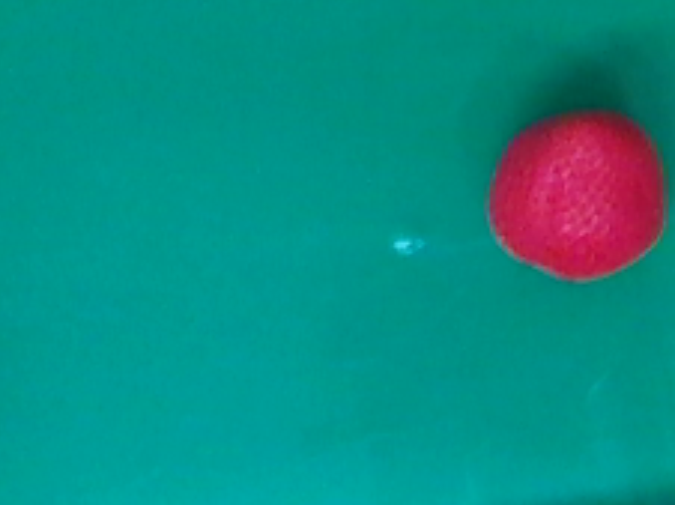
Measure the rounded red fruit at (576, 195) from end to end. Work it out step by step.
Actual span ≈ 4.9 cm
Edges: (491, 195), (664, 195)
Span in pixels = 664 − 491 = 173 px
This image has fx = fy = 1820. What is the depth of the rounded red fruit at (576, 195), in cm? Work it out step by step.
Distance from the camera = focal length × actual span / span in pixels = 1820 × 4.9 / 173 = 51.5 cm
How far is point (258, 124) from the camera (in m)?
0.559
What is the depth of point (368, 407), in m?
0.567
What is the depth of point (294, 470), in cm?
57.0
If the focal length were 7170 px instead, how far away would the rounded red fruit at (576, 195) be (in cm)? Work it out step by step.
Distance from the camera = focal length × actual span / span in pixels = 7170 × 4.9 / 173 = 203.1 cm
